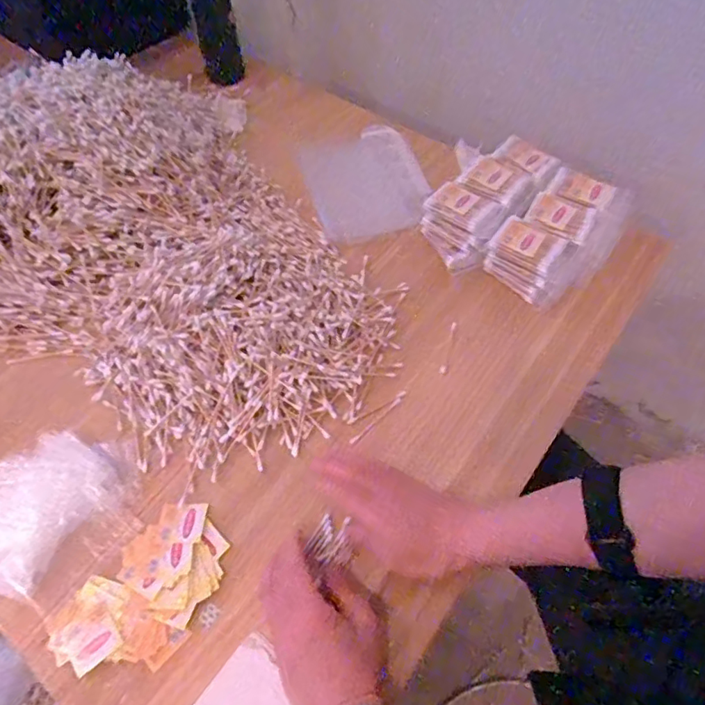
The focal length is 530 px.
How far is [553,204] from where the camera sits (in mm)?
641

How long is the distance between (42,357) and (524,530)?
0.537 meters

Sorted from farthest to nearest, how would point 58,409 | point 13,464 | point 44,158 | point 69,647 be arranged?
point 44,158, point 58,409, point 13,464, point 69,647

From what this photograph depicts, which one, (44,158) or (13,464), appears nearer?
(13,464)

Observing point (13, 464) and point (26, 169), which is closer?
point (13, 464)

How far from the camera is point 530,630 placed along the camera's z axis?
364 millimetres

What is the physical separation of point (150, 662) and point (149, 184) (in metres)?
0.506

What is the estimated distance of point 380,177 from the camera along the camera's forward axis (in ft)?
2.506

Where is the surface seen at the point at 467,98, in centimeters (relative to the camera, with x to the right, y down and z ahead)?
(20.0, -44.1, 91.5)

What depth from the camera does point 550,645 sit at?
0.354 metres

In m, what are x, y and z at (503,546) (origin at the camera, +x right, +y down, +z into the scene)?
(0.116, 0.149, 0.405)

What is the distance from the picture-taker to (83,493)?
0.495 meters

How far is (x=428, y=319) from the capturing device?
0.633 meters

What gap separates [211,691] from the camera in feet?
1.403

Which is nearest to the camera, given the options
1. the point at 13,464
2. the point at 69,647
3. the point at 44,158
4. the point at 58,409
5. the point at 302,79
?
the point at 69,647

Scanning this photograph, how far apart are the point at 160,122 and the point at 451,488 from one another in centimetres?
55.7

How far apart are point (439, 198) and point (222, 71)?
0.469m

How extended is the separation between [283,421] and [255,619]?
0.182m

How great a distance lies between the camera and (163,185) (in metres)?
0.643

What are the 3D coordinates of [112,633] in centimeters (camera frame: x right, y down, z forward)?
(-20.2, 23.7, 44.3)

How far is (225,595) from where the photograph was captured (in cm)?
46.0

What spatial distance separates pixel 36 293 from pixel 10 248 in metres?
0.067

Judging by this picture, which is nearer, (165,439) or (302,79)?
(165,439)
